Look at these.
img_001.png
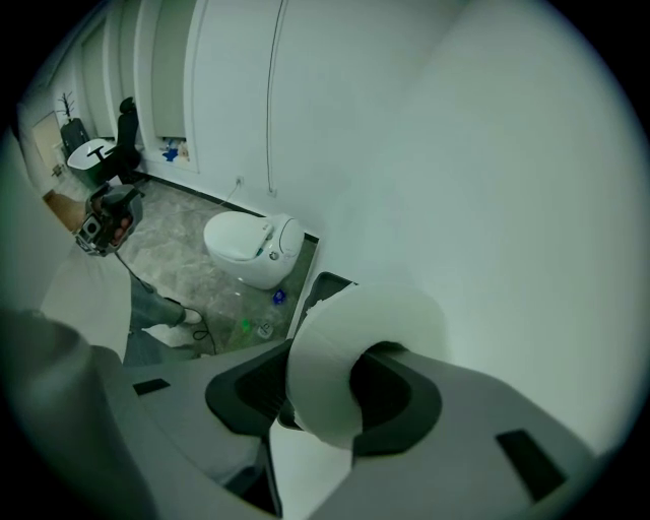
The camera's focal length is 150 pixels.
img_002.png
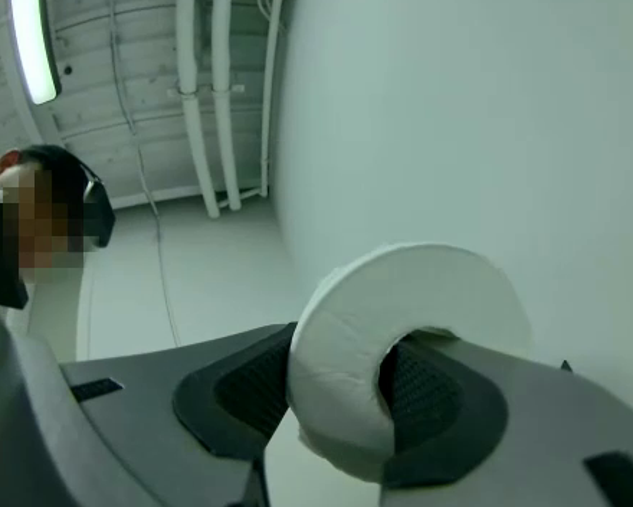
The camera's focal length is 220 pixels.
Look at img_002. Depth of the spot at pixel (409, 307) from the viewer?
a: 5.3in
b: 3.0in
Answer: b
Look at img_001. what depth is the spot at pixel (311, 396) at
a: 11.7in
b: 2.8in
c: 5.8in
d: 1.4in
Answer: b
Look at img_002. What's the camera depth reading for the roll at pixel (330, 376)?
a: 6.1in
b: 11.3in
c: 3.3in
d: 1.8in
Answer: c
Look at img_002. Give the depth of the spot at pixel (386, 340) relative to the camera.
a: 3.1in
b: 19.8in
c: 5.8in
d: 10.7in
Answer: a
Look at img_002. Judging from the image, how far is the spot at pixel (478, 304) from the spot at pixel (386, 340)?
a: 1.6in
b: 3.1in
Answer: a
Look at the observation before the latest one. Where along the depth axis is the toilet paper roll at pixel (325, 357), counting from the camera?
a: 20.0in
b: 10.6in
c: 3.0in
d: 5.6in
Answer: c
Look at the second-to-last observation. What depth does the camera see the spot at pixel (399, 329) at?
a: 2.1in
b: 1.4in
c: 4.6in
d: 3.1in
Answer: d
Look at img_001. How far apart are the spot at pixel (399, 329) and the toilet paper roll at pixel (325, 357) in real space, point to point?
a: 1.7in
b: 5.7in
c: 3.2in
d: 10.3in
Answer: a
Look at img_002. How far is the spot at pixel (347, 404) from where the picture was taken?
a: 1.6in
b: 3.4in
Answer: b
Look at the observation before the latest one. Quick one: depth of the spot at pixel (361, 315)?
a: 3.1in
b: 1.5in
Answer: a
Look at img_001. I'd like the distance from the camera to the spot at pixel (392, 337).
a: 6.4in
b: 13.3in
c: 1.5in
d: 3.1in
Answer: d
